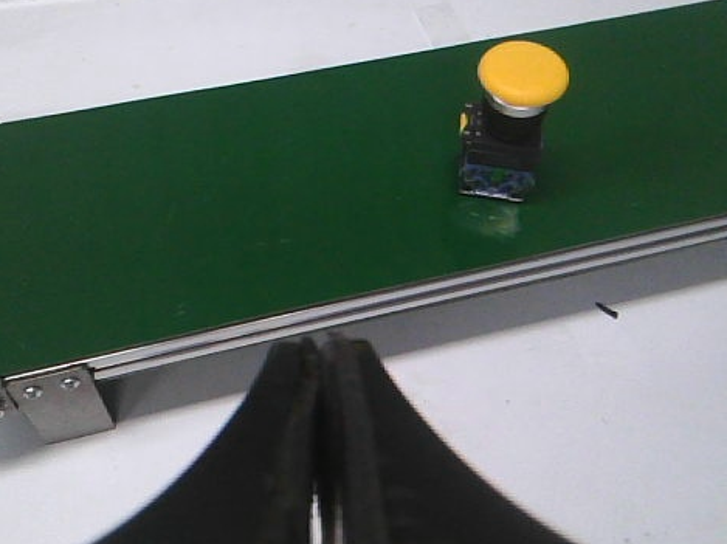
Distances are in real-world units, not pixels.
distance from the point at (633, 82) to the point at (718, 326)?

Approximately 6 in.

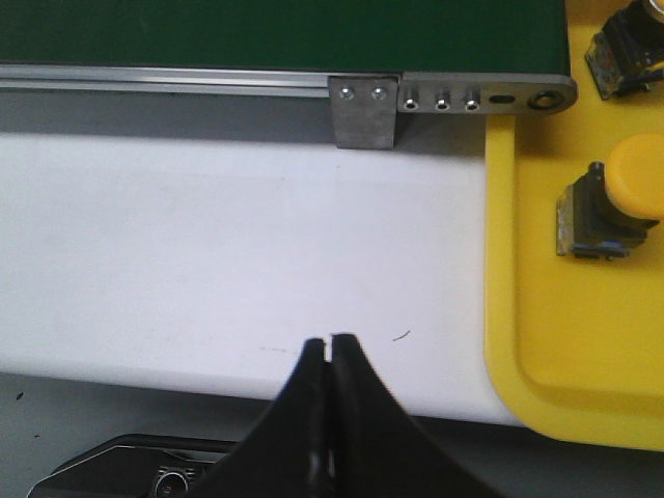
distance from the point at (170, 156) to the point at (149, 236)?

Approximately 2 in.

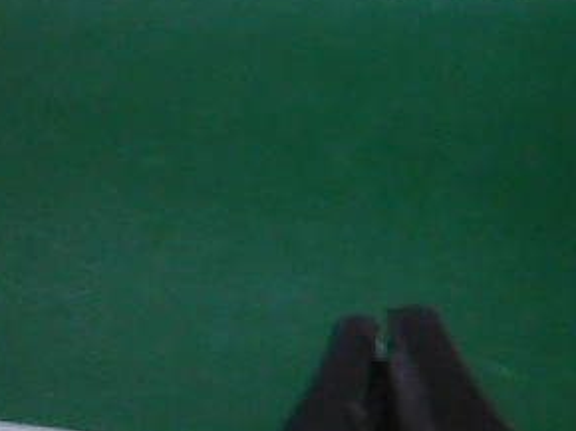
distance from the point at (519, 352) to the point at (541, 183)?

Approximately 2 in.

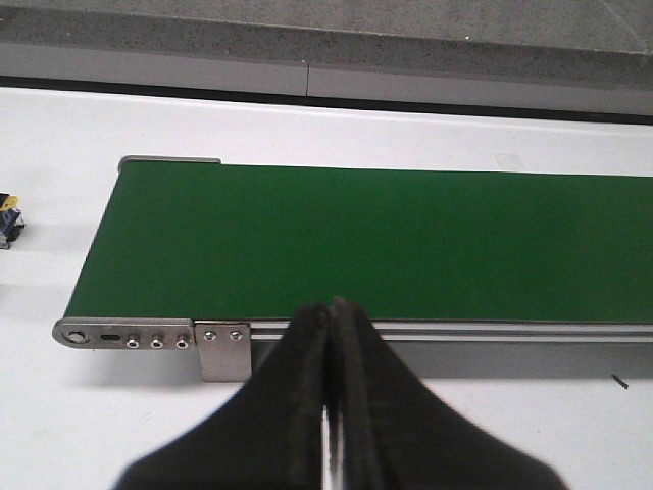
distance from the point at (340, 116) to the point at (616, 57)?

Approximately 12 in.

